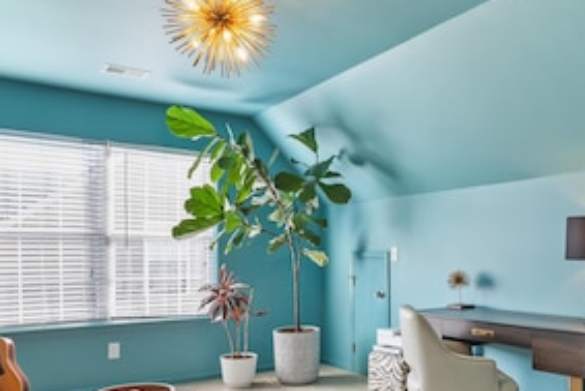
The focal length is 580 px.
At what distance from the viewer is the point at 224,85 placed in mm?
4585

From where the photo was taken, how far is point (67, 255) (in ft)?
16.2

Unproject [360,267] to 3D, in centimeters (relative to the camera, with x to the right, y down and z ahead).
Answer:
(66, 68, 527)

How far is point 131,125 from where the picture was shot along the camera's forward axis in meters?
5.15

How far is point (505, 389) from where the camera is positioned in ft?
9.28

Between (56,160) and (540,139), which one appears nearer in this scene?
(540,139)

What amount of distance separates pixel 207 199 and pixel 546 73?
9.48 feet

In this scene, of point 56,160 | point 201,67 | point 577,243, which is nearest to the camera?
point 577,243

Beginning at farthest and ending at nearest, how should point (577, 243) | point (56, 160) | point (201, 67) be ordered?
1. point (56, 160)
2. point (201, 67)
3. point (577, 243)

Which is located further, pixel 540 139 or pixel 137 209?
pixel 137 209

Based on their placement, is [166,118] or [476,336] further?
[166,118]

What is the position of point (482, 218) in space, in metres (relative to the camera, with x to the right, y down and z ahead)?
(1.38, 0.16, 3.99)

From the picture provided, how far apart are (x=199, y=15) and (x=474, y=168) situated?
2.15 metres

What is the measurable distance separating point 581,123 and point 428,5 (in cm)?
106

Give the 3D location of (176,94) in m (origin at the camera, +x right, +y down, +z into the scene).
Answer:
(-0.87, -0.78, 4.94)

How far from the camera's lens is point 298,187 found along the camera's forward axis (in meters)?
4.84

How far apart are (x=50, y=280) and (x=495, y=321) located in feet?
11.3

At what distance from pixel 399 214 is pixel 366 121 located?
36.3 inches

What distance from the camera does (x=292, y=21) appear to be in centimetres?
325

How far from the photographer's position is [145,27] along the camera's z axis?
353cm

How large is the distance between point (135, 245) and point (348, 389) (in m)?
2.17

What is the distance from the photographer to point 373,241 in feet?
16.9

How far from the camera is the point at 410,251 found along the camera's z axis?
4.68 meters
